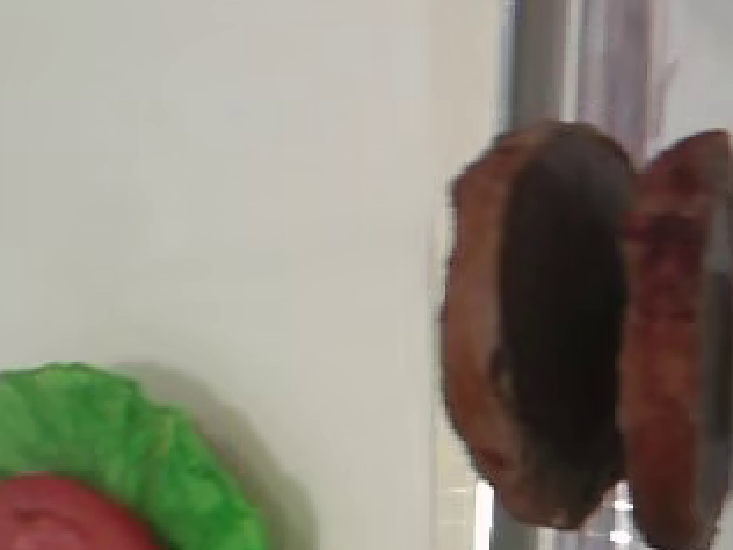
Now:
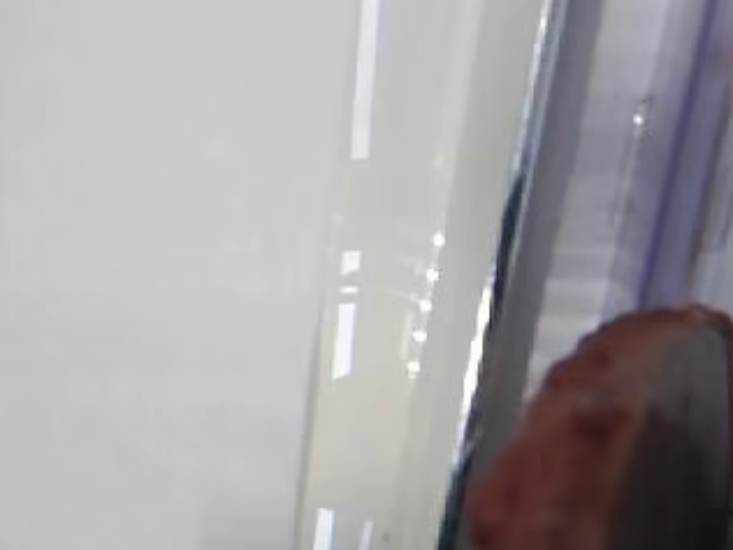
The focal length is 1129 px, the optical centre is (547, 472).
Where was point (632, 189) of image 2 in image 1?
[600, 109]
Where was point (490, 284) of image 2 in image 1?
hidden
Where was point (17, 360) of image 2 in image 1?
[287, 265]
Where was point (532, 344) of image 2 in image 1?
hidden
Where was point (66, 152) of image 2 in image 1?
[303, 150]
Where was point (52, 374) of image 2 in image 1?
[304, 270]
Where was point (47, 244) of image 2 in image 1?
[298, 200]
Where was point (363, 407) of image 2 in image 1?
hidden
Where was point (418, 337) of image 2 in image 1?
hidden
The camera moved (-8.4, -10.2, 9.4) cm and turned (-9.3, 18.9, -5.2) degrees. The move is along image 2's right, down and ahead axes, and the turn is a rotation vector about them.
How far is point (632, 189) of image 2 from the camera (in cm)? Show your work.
Match in image 1: (600, 109)
Lens distortion: small
Without the rotation = (600, 109) rotated by (9.3, -18.9, 5.2) degrees = (255, -136)
Shift in x = 255 - 632 = -377 px
Pixels from centre = 255 - 547 = -292 px
Depth = (focal length * move right - pixels from centre * move ahead) / shift = (1129 * (-8.4) - (-292) * 9.4) / (-377) = (-9483.6 - (-2744.8)) / (-377) = -6738.8 / (-377) = 17.9 cm
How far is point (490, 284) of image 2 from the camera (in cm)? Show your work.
Match in image 1: hidden, so can't triangulate
Depth ≈ 17.7 cm
